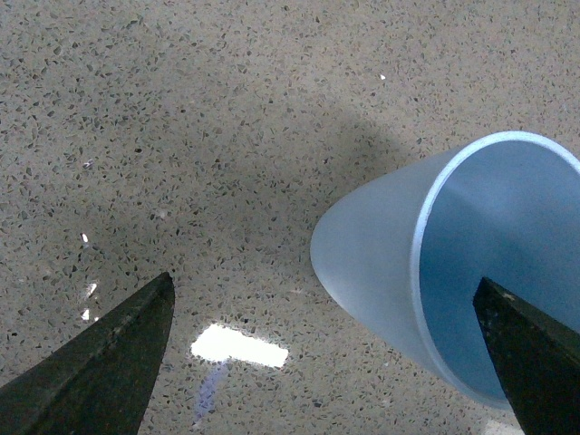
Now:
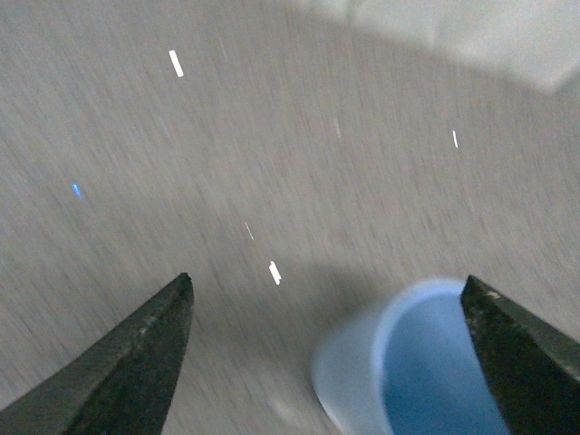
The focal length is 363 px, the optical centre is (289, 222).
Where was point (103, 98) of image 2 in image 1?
out of view
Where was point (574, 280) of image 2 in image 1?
out of view
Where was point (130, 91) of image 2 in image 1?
out of view
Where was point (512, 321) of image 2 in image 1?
on the gripper
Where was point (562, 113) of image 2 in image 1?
out of view
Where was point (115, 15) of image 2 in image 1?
out of view
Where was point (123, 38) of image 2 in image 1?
out of view
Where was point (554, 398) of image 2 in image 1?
on the gripper
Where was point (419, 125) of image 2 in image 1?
out of view
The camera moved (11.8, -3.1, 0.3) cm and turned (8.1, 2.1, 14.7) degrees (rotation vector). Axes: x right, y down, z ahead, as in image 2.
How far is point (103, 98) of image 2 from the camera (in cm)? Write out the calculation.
Same point in image 1: out of view, so can't triangulate
Depth by eye ≈ 22.5 cm
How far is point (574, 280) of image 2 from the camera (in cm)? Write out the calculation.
Same point in image 1: out of view, so can't triangulate
Depth by eye ≈ 30.5 cm
